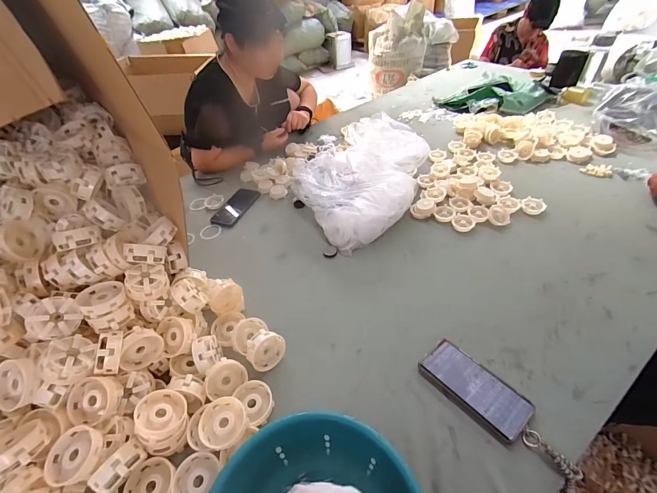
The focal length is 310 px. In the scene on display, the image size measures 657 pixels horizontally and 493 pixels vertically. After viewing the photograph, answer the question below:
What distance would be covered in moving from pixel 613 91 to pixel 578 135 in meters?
0.210

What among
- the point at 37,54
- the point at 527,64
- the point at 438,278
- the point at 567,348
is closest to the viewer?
the point at 37,54

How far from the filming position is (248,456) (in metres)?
0.427

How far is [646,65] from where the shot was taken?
45.23 inches

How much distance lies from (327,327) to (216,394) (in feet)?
0.787

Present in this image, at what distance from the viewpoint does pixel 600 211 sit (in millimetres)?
826

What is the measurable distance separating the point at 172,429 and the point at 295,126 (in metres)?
1.005

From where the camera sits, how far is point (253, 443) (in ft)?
1.434

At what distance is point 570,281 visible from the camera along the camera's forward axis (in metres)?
0.671

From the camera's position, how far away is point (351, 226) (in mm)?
782

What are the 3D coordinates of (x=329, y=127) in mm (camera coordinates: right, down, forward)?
(3, -486, 1286)

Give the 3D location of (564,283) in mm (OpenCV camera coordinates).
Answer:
(505, 80, 668)

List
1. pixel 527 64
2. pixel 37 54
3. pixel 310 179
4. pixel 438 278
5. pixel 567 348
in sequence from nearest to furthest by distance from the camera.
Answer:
1. pixel 37 54
2. pixel 567 348
3. pixel 438 278
4. pixel 310 179
5. pixel 527 64

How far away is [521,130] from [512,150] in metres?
0.098

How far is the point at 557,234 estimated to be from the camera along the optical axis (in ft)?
2.647

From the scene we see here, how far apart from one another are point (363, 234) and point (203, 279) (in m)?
0.384

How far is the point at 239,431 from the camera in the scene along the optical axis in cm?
46.8

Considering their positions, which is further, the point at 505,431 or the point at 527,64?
the point at 527,64

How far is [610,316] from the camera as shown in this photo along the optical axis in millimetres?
602

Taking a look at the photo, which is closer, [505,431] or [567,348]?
[505,431]

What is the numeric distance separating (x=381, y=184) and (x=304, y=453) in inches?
23.98

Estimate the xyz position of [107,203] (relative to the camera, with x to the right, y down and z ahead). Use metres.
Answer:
(-0.427, -0.082, 0.608)
